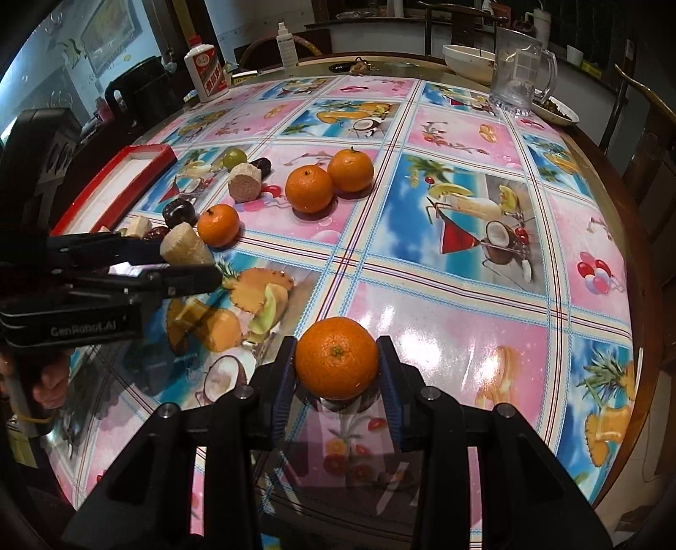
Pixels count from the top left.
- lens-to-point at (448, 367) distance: 122 millimeters.
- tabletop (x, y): (465, 322)
